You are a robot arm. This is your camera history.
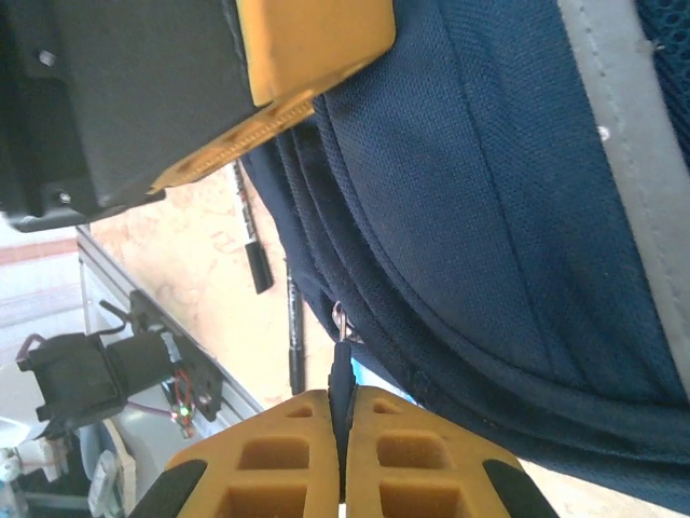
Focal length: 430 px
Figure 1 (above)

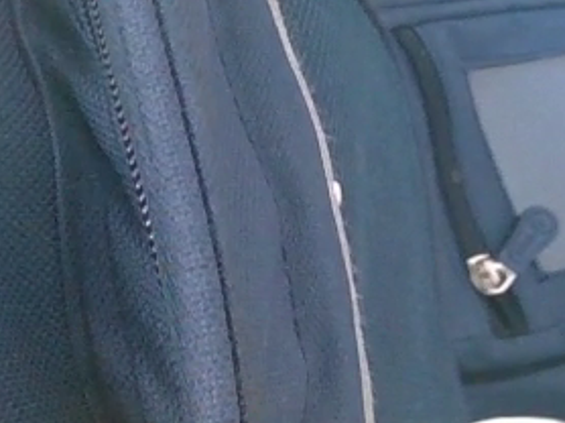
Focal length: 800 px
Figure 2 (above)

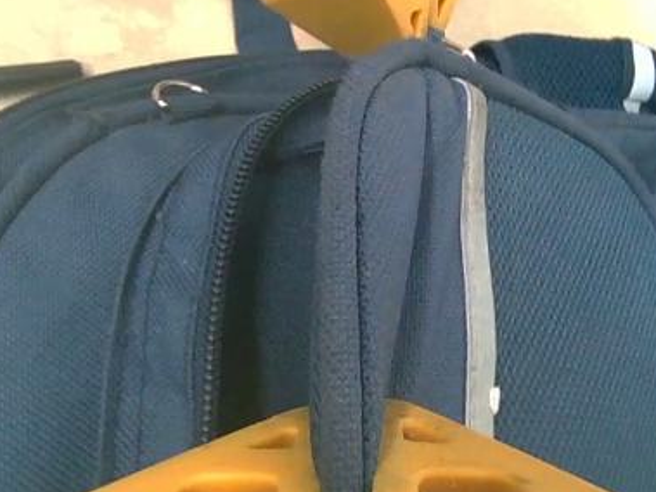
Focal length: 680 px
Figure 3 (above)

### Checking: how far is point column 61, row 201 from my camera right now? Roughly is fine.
5 inches

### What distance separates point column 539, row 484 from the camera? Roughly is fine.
3 inches

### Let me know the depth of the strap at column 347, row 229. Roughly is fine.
3 inches

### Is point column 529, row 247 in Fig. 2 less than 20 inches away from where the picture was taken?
yes

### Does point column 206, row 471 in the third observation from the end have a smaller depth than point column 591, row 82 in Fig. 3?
yes

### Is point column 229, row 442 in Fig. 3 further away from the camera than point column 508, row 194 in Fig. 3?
no

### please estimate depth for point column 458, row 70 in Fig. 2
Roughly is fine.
12 inches

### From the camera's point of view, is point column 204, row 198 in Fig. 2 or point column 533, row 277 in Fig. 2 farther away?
point column 533, row 277 in Fig. 2

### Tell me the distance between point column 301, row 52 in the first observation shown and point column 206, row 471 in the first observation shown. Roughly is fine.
3 inches

